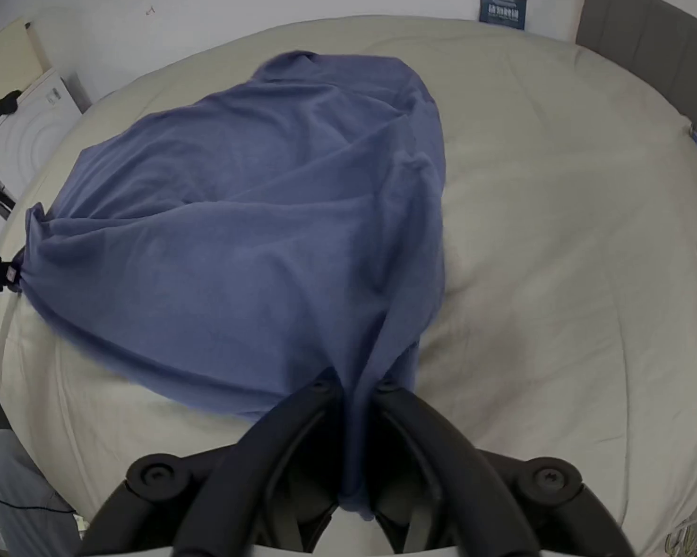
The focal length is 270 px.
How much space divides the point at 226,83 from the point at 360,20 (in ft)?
1.480

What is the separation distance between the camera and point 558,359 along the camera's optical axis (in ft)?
0.378

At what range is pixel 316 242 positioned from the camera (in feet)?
0.535

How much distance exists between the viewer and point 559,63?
277 millimetres

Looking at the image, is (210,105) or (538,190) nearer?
(538,190)

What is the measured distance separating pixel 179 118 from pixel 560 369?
44.3 centimetres

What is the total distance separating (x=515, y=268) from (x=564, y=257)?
4.2 cm

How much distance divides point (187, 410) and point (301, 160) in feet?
0.642

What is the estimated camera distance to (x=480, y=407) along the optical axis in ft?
0.374

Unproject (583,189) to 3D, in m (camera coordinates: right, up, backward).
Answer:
(0.195, 0.070, -0.157)

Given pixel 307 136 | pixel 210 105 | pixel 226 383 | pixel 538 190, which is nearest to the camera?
pixel 226 383

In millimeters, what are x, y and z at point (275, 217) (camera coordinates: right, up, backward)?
(-49, 40, -173)

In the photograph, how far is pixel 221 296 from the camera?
0.516ft

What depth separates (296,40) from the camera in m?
0.411

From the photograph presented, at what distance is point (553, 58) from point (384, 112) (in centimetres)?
46.1

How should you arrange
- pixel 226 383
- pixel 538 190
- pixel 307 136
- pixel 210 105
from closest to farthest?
pixel 226 383 < pixel 538 190 < pixel 307 136 < pixel 210 105

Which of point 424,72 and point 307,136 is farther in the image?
point 424,72

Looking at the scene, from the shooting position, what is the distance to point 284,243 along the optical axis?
0.165 metres

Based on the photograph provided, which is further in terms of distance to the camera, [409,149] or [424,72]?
[424,72]

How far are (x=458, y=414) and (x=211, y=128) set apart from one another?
12.98 inches

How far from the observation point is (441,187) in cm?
16.7

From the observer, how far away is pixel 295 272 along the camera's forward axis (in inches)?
6.06

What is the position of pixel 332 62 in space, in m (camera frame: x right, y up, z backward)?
(-0.022, 0.256, -0.250)
